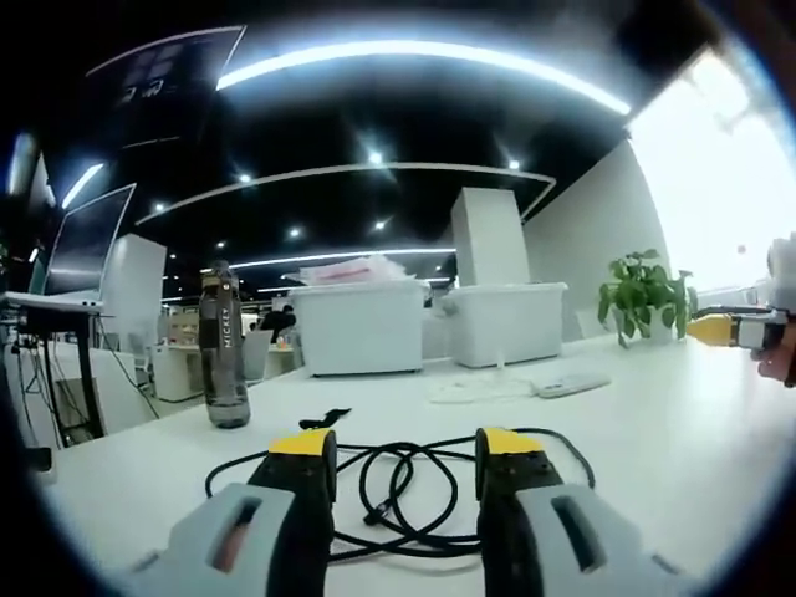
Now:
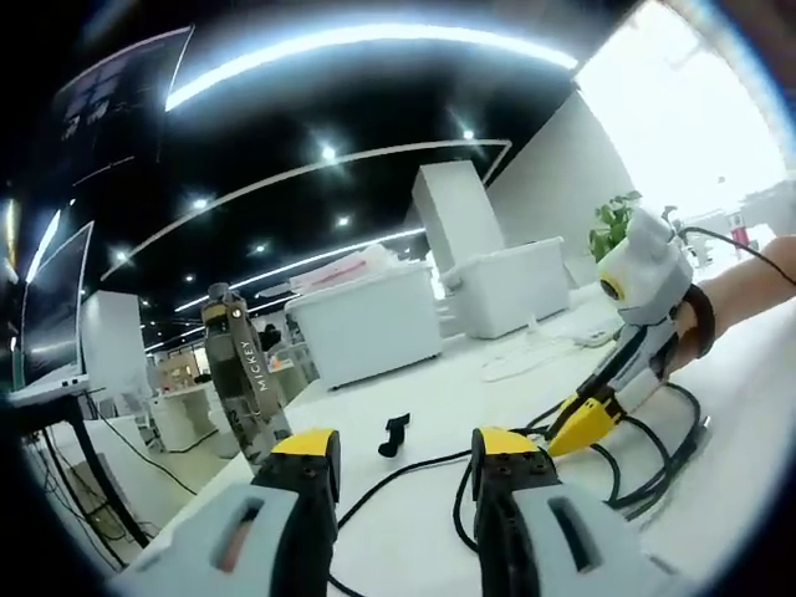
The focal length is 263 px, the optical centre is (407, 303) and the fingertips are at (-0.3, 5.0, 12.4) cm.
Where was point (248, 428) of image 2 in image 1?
[216, 380]
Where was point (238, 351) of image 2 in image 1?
[218, 314]
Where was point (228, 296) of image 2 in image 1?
[224, 272]
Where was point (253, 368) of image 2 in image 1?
[224, 330]
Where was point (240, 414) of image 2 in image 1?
[213, 366]
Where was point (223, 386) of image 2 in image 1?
[203, 339]
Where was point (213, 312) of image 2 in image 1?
[210, 281]
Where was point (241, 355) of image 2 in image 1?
[220, 318]
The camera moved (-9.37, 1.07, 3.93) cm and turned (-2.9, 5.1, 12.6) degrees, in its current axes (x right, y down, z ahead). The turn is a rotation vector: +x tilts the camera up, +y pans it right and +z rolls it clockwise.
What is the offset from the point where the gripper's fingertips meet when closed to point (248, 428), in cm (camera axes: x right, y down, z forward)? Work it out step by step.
In image 1: (216, 380)
Lens distortion: too large to triangulate
Depth by eye ≈ 22.2 cm
Right of the camera ≈ -17.2 cm
Down from the camera ≈ 13.5 cm
Offset = (right, down, depth) − fingertips = (-17.2, 13.5, 22.2) − (-0.3, 5.0, 12.4) = (-16.9, 8.5, 9.8) cm
Between the fingers? no
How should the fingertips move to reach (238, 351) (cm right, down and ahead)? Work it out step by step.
In image 1: (218, 314)
Lens distortion: too large to triangulate
Depth by eye ≈ 21.8 cm
Right of the camera ≈ -16.8 cm
Down from the camera ≈ 4.7 cm
Offset = (right, down, depth) − fingertips = (-16.8, 4.7, 21.8) − (-0.3, 5.0, 12.4) = (-16.5, -0.3, 9.4) cm
Between the fingers? no
